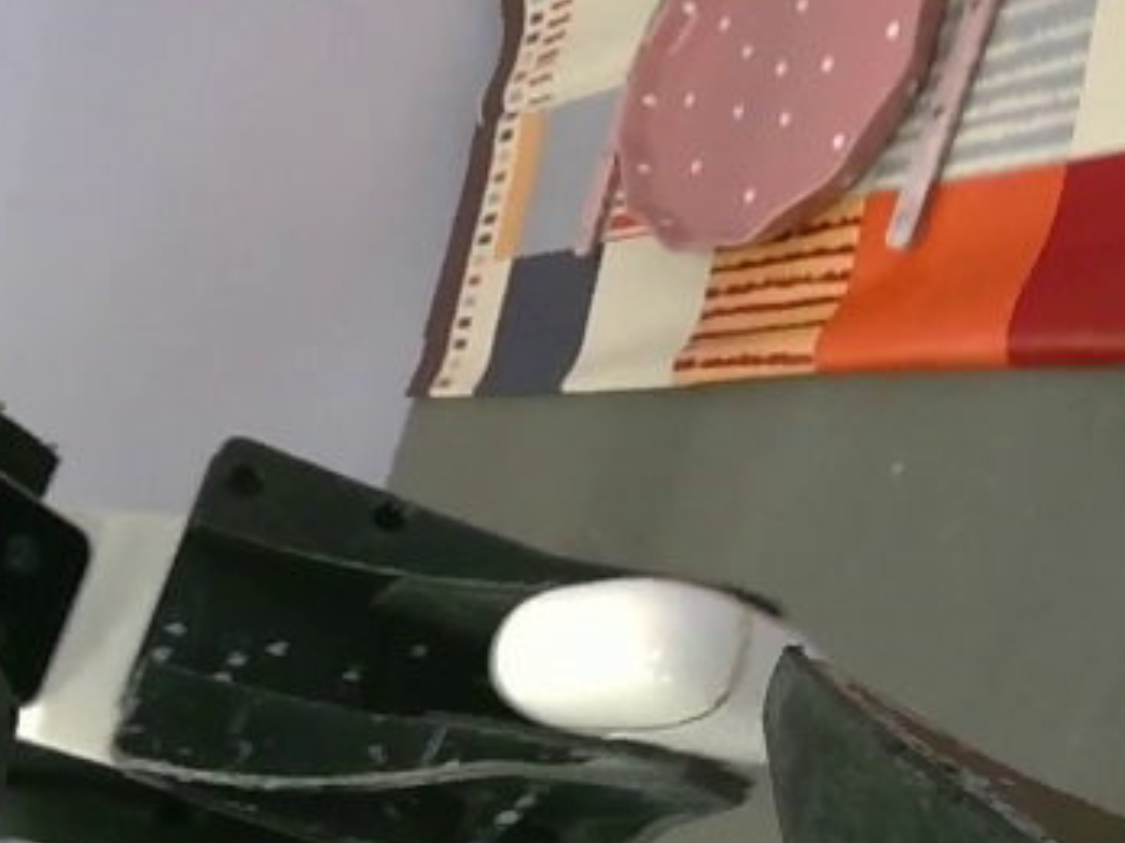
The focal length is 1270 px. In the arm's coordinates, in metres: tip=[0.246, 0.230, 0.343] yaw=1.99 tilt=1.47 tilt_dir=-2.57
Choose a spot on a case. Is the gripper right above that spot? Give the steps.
Case: at (632, 654)
Going straight down, the gripper lands: right of the picture
Gap right in the picture ≈ -0.013 m
Gap up in the picture ≈ 0.021 m
Picture right, in the arm's axes = (cos(yaw), sin(yaw)) = (cos(1.99), sin(1.99)) = (-0.407, 0.913)
Picture up, in the arm's axes = (-sin(yaw), cos(yaw)) = (-0.913, -0.407)
Move = gap right · picture right + gap up · picture up = -0.013 · (-0.407, 0.913) + 0.021 · (-0.913, -0.407) = (-0.014, -0.020) m
Goal = tip + move = (0.246, 0.230) + (-0.014, -0.020) = (0.232, 0.210) m
Distance to move = √((-0.014)² + (-0.020)²) = 0.024 m
Lined up (within 0.02 m)? 0.024 ≥ 0.02, so no
